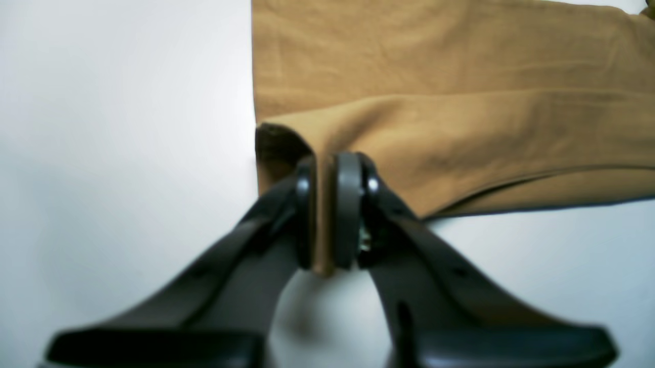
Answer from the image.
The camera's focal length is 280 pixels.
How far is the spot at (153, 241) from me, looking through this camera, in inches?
Estimated at 7.4 in.
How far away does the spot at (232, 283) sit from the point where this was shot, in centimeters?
It's 6.2 cm away.
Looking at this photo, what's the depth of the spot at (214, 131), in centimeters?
Close to 20.4 cm.
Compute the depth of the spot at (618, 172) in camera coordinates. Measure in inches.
The depth is 8.6 in.
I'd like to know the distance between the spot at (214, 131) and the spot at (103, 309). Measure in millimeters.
I get 140 mm.
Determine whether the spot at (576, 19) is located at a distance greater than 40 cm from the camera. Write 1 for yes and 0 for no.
0
